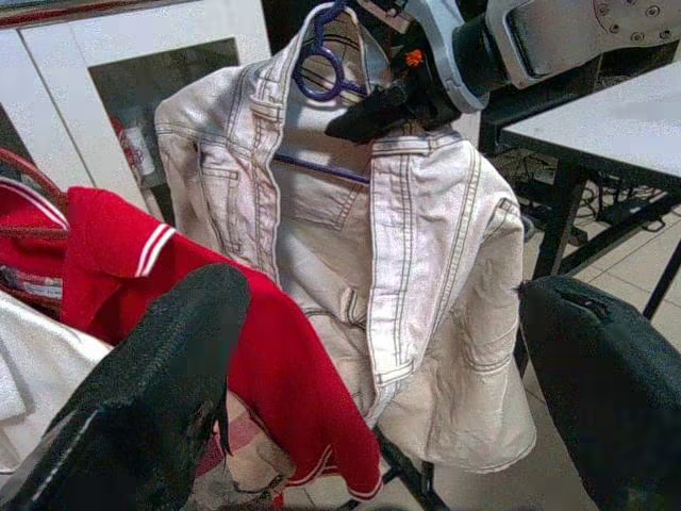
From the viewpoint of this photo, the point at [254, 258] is 15.2 in away.
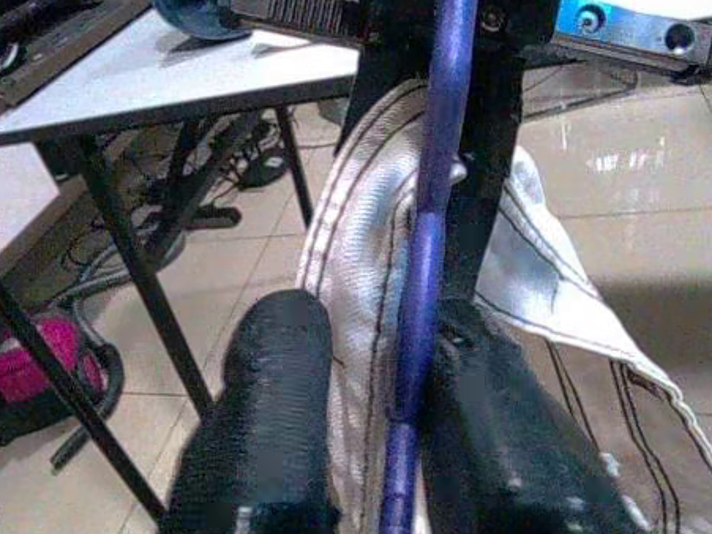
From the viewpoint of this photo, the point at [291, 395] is 2.7 in away.
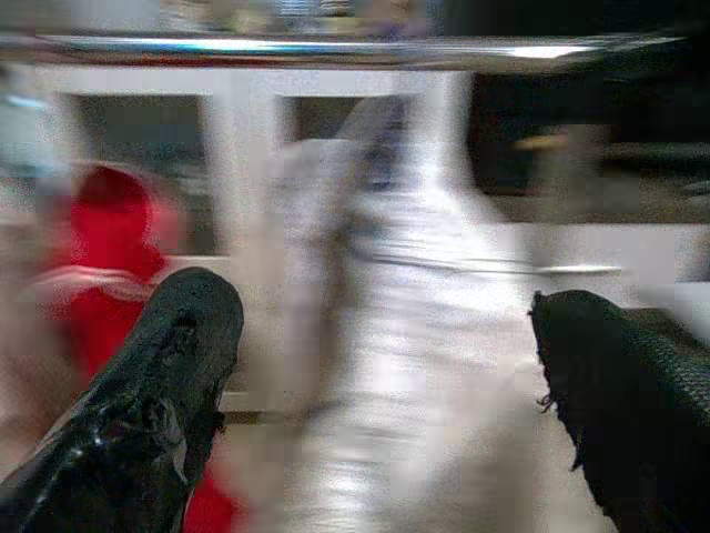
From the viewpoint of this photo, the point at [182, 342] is 2.8 in away.
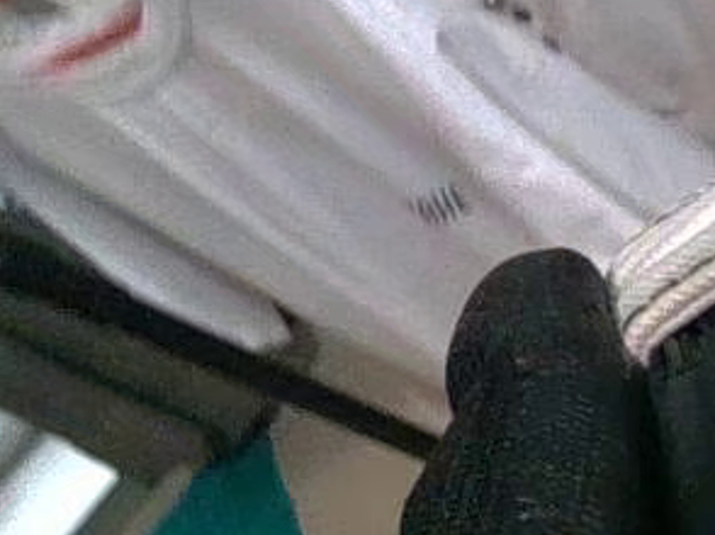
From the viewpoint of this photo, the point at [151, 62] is 18.5 in away.
